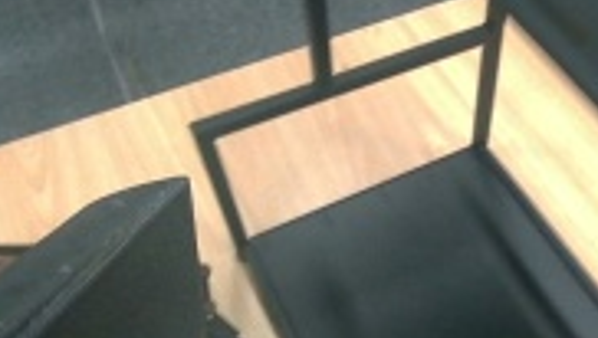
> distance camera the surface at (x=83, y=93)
151.2 centimeters
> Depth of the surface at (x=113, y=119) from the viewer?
62.2 centimeters
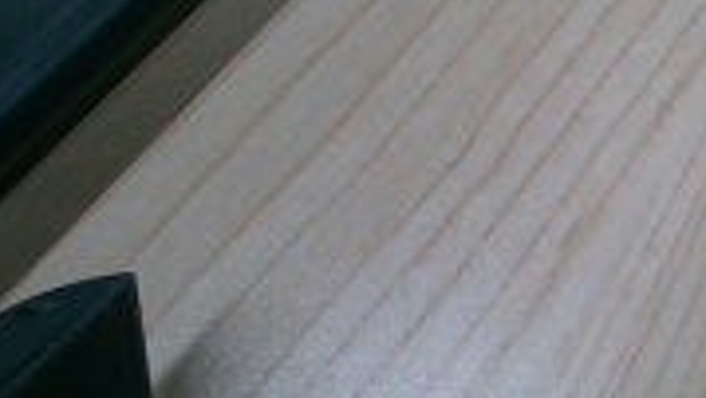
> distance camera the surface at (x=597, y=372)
10.2 centimeters
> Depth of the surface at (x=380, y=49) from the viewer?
13.2 centimeters
